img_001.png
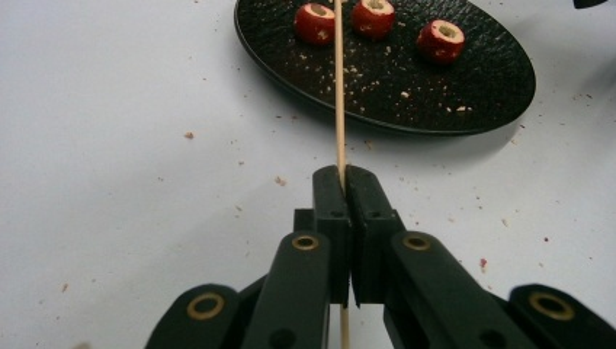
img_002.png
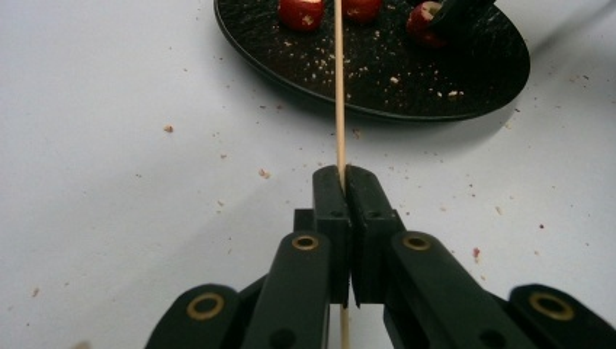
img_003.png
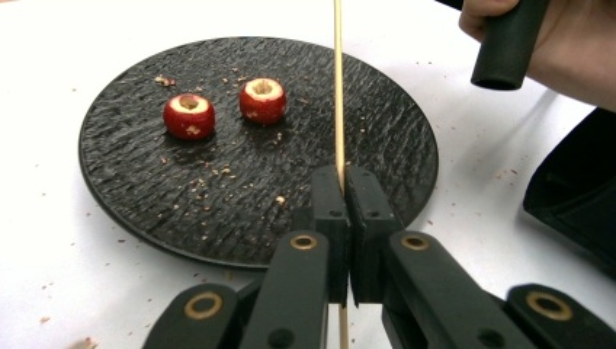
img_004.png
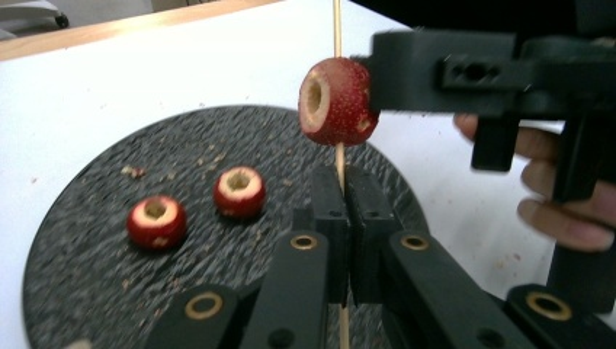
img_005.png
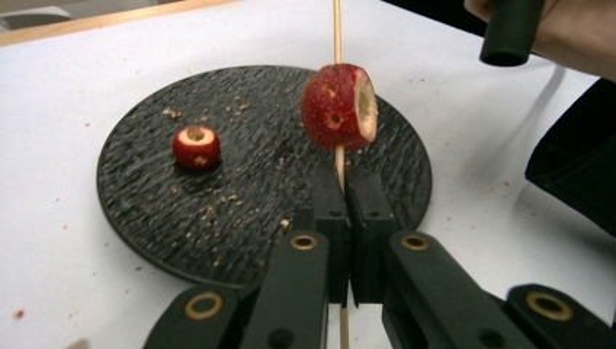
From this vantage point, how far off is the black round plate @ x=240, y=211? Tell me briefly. Roughly 7.1 in from the viewpoint.
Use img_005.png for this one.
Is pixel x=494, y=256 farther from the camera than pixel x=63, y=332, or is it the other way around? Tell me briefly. Pixel x=494, y=256, by depth.
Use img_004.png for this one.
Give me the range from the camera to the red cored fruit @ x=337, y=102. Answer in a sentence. I'd say 3.3 in.
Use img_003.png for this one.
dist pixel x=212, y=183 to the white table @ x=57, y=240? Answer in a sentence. The distance is about 3.0 in.
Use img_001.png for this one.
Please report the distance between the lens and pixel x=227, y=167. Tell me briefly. Depth: 6.1 in.
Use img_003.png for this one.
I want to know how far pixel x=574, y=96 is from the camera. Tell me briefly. Depth: 6.0 in.
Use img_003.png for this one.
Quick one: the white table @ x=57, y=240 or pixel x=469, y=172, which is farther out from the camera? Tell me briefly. Pixel x=469, y=172, by depth.
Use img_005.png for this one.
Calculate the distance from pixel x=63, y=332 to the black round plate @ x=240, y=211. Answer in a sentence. It comes to 3.8 in.
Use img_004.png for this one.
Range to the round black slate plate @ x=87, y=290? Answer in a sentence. The depth is 5.7 in.
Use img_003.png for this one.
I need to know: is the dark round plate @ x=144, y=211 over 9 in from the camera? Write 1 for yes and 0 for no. 0
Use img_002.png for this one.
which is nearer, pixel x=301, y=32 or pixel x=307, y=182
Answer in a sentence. The closer one is pixel x=307, y=182.
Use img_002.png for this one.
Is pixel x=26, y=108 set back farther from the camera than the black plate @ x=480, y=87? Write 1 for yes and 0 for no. 0
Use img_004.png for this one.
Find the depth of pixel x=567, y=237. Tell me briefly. About 5.1 in from the camera.
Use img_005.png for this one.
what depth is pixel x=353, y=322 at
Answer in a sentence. It's about 6.0 in away.
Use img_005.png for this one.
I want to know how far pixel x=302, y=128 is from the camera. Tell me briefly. Close to 9.6 in.
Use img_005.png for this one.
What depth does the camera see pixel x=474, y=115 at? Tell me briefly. 11.6 in from the camera.
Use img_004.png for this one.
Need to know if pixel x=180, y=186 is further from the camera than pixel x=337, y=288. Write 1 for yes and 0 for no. 1
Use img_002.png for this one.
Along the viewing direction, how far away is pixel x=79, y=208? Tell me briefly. About 5.0 in from the camera.
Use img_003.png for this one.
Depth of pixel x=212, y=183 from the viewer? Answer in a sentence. I'd say 6.6 in.
